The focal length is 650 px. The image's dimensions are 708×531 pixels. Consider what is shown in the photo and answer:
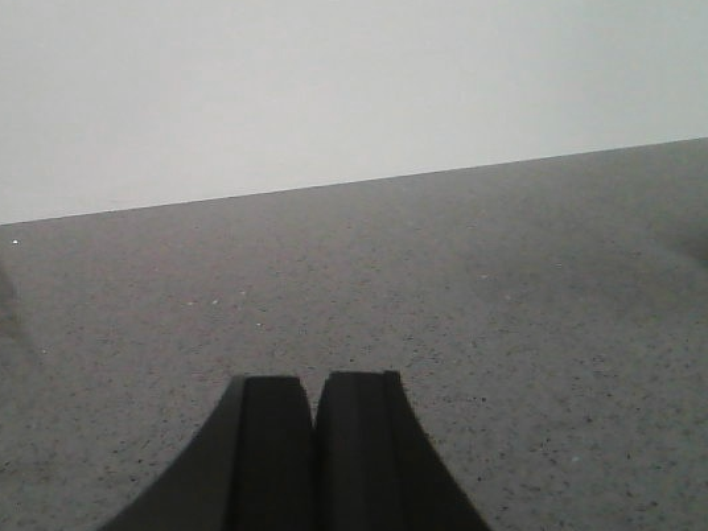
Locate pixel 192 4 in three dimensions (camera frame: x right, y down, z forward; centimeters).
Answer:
(-15.5, -25.0, 61.4)

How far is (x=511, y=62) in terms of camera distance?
0.669 meters

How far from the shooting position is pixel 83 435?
312mm

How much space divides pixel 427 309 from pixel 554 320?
0.074m

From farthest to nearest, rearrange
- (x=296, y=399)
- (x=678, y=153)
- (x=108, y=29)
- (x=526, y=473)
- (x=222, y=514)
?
(x=678, y=153), (x=108, y=29), (x=526, y=473), (x=296, y=399), (x=222, y=514)

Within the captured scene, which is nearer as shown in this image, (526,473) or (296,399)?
(296,399)

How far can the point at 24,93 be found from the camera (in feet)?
2.060

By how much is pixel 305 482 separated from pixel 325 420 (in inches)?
0.52

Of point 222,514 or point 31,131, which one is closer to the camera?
point 222,514

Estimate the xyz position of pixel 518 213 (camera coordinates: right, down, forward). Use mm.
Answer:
(138, -44, 559)

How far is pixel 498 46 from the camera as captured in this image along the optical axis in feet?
2.170

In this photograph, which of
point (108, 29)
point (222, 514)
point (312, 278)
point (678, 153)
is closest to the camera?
point (222, 514)

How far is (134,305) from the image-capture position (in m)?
0.448

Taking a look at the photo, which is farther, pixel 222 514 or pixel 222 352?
pixel 222 352

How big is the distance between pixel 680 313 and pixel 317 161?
15.82 inches

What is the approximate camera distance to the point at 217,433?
9.4 centimetres

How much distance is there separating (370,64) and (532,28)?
164 millimetres

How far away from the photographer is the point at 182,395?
0.338 meters

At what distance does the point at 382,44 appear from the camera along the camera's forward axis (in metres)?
0.648

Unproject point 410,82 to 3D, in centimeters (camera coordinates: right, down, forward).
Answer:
(5.7, -18.6, 66.6)

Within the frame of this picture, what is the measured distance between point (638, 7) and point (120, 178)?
0.549 meters

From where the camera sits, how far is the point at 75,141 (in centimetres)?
65.0

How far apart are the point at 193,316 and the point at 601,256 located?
0.922ft
